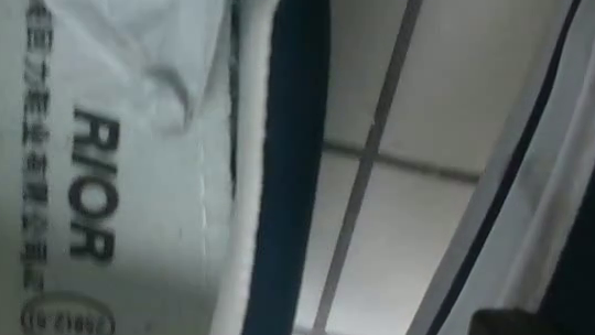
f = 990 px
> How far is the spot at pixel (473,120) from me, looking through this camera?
0.190 metres.
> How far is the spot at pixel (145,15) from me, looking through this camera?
0.150 metres.
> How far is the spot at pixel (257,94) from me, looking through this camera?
0.123 metres.
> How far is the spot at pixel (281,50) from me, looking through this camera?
0.120 metres.
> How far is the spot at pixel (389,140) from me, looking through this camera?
0.191 metres.
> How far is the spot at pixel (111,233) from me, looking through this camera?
0.169 metres.
